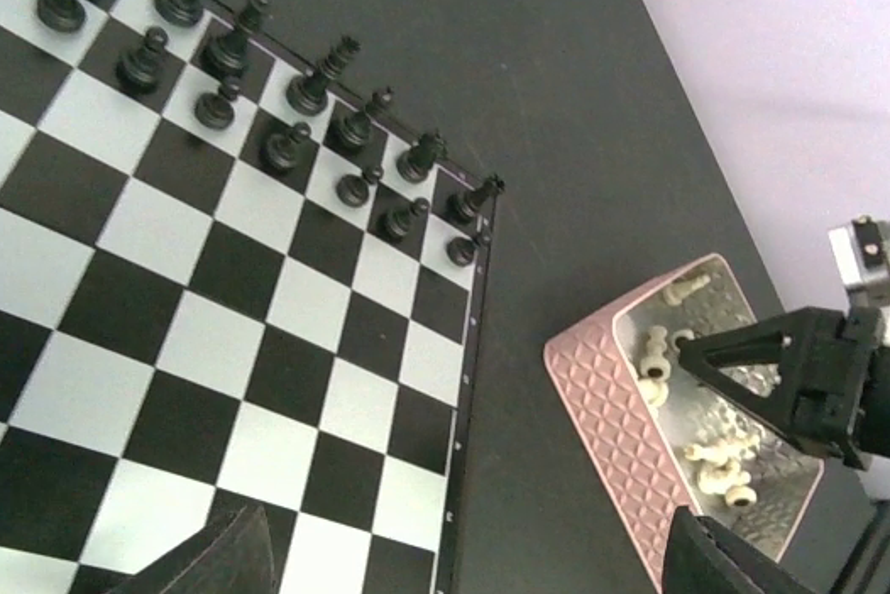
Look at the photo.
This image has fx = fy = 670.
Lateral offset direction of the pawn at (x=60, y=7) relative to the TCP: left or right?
left
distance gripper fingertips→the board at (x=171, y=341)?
168 millimeters
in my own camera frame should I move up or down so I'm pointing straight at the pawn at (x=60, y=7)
up
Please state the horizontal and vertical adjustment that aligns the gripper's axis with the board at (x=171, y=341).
104 millimeters left; 33 millimeters down
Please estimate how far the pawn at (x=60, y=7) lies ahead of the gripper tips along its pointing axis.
185 millimeters
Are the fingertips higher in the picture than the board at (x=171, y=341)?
no
